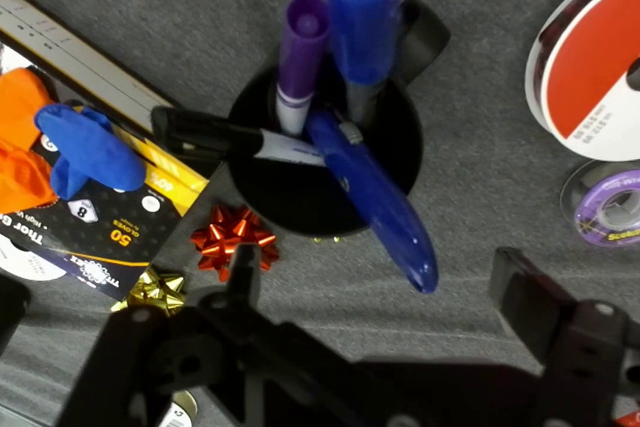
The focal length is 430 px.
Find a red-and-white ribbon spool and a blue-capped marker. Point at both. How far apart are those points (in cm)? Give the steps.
Red-and-white ribbon spool: pixel (601, 89), depth ~ 22.4 cm
Blue-capped marker: pixel (364, 41), depth ~ 11.1 cm
Gap across the image ~ 14.1 cm
Depth gap = 22.4 - 11.1 = 11.3 cm
Total distance = sqrt(gap across the image**2 + depth gap**2) = sqrt(14.1**2 + 11.3**2) = 18.1 cm
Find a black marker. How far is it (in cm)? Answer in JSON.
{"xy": [210, 133], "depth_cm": 15.1}
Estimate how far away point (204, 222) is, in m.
0.335
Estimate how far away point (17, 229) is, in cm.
28.6
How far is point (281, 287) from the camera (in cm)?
36.4
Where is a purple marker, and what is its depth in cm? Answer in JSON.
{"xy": [302, 59], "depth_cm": 12.7}
